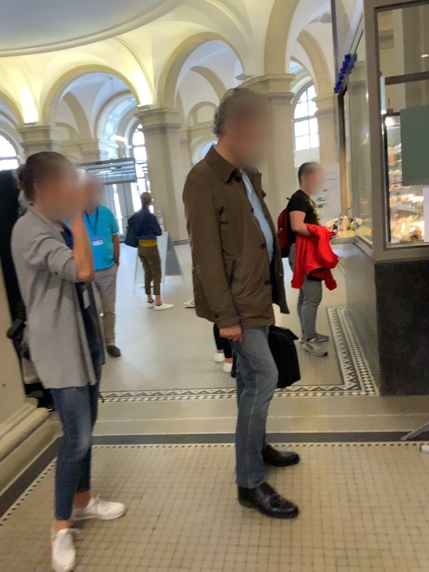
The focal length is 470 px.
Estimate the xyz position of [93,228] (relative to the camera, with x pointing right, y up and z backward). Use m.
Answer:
(-0.48, 0.22, -1.88)

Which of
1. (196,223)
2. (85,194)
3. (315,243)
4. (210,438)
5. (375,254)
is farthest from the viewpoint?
(315,243)

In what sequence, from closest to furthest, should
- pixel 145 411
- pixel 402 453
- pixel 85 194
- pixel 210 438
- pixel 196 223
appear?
pixel 85 194
pixel 196 223
pixel 402 453
pixel 210 438
pixel 145 411

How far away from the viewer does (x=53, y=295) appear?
1.94 meters

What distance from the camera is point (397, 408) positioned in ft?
10.1

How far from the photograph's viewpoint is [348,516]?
2.12 m

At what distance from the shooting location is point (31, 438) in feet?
9.68

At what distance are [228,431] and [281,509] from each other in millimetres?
859

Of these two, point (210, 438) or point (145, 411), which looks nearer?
point (210, 438)

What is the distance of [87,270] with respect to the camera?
1874 millimetres

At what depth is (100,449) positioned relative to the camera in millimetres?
2934

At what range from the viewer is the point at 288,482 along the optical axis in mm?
2410

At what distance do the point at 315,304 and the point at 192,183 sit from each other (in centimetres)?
249

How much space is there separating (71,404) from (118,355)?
254 centimetres

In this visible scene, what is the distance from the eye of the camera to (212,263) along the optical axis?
7.02 feet

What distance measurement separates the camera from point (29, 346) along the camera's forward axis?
213 centimetres

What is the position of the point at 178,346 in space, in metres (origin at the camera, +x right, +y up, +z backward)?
(-0.38, -0.64, -4.86)

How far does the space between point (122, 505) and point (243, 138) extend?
1861 mm

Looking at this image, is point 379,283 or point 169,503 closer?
point 169,503

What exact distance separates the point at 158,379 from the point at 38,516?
1741 mm

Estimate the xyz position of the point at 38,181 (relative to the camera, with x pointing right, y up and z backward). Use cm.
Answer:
(-72, 42, -192)

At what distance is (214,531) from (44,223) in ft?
4.99

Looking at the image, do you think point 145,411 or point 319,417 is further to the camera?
point 145,411
